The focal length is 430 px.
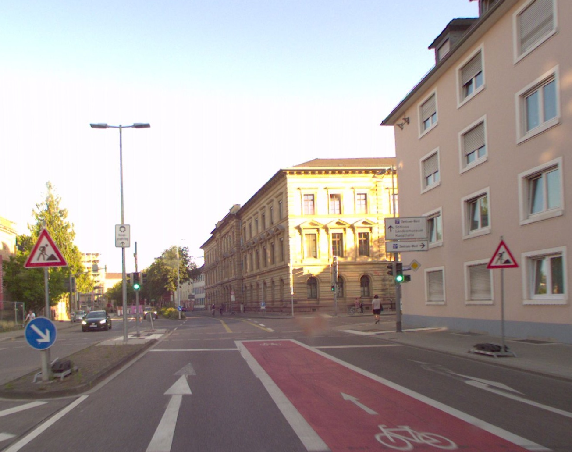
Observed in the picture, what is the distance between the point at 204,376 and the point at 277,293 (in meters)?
44.6

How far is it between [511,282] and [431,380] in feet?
30.6

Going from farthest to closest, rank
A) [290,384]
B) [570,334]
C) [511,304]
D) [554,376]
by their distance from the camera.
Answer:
1. [511,304]
2. [570,334]
3. [554,376]
4. [290,384]

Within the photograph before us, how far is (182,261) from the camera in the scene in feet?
181

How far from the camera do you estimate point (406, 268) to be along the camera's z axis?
24020mm

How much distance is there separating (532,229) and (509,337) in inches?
142

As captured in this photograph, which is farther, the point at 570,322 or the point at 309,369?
the point at 570,322

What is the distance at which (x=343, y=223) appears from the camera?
168 feet

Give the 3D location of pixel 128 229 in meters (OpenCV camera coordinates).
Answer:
(-6.28, 0.07, 16.19)

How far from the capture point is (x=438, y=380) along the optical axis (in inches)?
334

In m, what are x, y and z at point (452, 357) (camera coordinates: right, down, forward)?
(4.33, 3.50, 11.91)

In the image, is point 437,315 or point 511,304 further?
point 437,315

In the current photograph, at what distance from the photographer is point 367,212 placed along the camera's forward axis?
52459 millimetres

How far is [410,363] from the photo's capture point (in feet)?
35.3

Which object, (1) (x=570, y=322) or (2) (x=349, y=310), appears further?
(2) (x=349, y=310)

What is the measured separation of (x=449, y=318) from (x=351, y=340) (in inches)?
219

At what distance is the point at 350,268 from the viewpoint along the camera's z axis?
50497 mm

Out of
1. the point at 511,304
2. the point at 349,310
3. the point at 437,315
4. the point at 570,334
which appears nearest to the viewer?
the point at 570,334

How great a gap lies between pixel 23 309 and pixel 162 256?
21386 mm

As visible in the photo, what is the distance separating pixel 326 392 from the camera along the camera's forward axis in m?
7.13

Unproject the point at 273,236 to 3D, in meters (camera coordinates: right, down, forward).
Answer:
(-1.99, 1.47, 54.40)

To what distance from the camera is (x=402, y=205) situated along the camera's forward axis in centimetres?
2483

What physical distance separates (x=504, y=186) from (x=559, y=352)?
266 inches
